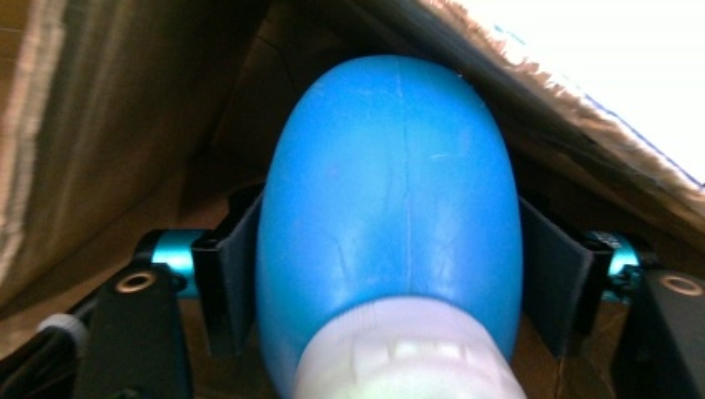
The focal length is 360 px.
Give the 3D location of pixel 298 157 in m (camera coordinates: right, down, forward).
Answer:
(-0.011, -0.009, 0.076)

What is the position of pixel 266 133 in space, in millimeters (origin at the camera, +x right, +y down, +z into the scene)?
(-51, -39, 219)

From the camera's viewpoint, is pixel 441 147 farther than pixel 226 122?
No

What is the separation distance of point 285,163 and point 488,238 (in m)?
0.04

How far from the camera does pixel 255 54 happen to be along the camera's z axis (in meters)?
0.20

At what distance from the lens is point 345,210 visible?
69mm

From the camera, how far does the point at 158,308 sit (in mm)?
61

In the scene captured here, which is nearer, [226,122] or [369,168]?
[369,168]

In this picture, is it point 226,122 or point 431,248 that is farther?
point 226,122

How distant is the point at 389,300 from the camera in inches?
2.50

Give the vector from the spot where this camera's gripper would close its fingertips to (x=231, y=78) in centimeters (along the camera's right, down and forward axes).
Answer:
(-7.4, -7.1, 7.9)

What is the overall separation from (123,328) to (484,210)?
0.07 m

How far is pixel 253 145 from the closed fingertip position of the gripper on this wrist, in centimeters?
13.6

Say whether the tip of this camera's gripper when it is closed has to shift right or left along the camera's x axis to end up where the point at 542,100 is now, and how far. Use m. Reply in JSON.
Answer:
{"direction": "right", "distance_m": 0.023}

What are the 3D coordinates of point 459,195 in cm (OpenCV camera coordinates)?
(2.1, -0.1, 7.1)

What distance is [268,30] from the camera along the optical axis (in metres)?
0.20

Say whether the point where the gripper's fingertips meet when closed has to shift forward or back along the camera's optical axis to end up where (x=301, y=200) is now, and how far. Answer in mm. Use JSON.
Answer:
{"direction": "back", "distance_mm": 41}

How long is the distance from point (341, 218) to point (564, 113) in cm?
4.4

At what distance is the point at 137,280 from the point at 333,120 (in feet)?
0.16

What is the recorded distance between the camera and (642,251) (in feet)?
0.26

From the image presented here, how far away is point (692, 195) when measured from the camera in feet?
0.23

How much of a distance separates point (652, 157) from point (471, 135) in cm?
3.2

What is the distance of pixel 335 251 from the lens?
0.07 m

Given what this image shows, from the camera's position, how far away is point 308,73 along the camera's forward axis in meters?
0.21

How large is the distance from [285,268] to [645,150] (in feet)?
0.23
